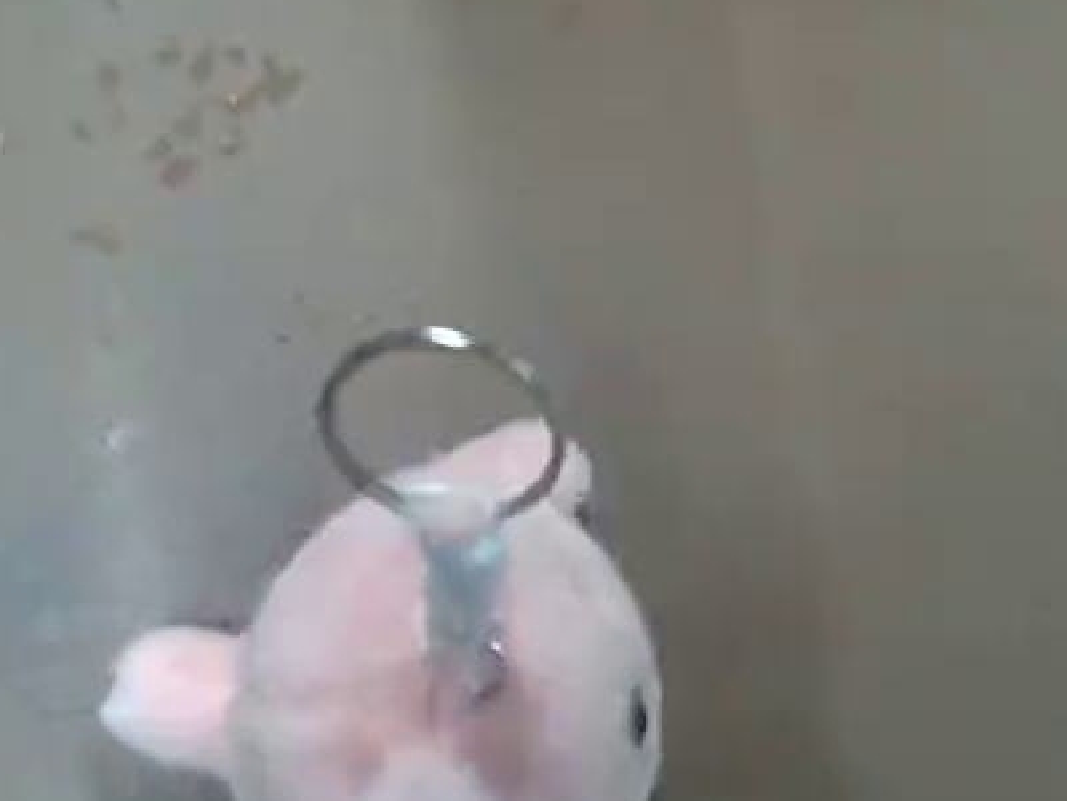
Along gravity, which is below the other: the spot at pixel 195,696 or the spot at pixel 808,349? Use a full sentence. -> Of the spot at pixel 195,696 and the spot at pixel 808,349, the spot at pixel 808,349 is lower.
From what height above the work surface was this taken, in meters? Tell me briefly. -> The camera is 0.217 meters above the work surface.
